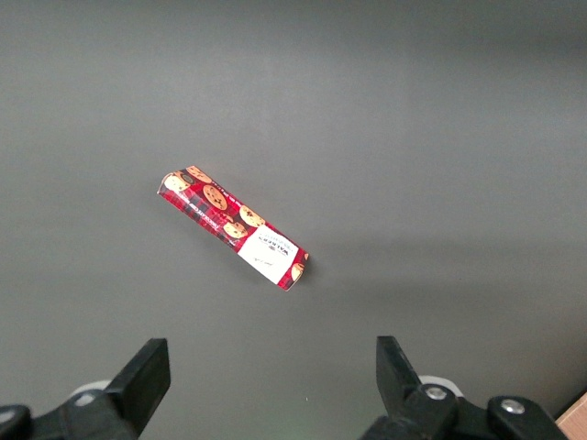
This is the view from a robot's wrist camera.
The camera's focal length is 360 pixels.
Find the cookie packet and give the pixel. [234, 227]
